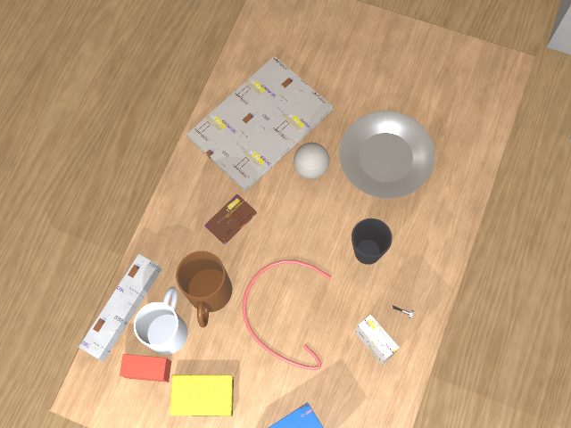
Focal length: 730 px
Quick one: depth of the card at (x=230, y=218)? Reply in plain English.
About 1.34 m.

Checking: how far is pixel (x=267, y=387) from my camera right now? Reply in plain English.
1.24 m from the camera.

Less than 2.2 m between the lens and the ball at (x=311, y=160)? Yes or no?
yes

Can you tell how far pixel (x=521, y=291) is from the camera? Reply in plain English.
Around 2.01 m.

Estimate the camera's range to pixel (x=103, y=320). Reply in plain English.
Roughly 1.25 m.

Need the camera-distance difference: pixel (x=182, y=112) minus pixel (x=357, y=334). Reply in plain English.
Pixel (x=182, y=112) sits 0.96 m further back.

